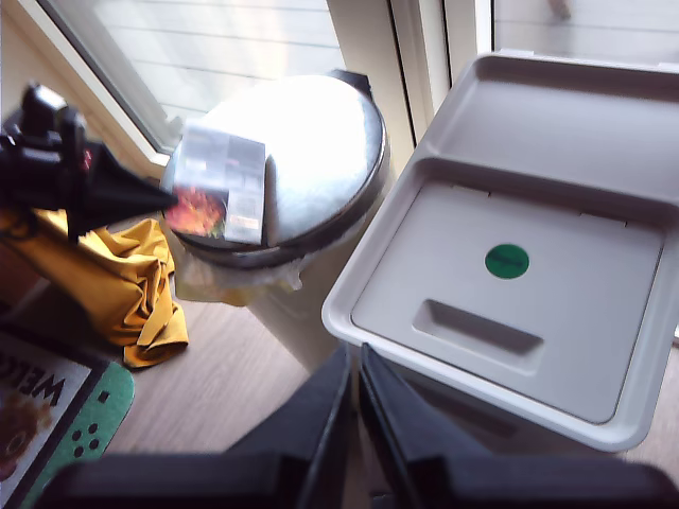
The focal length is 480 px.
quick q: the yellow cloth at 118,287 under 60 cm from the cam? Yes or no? no
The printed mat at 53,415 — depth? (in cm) About 114.8 cm from the camera.
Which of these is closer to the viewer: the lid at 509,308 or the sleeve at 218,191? Pretty sure it's the lid.
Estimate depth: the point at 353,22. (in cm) Approximately 70.0 cm.
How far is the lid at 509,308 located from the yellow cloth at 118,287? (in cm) Roughly 92.6 cm.
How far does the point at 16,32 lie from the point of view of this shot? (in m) About 0.899 m.
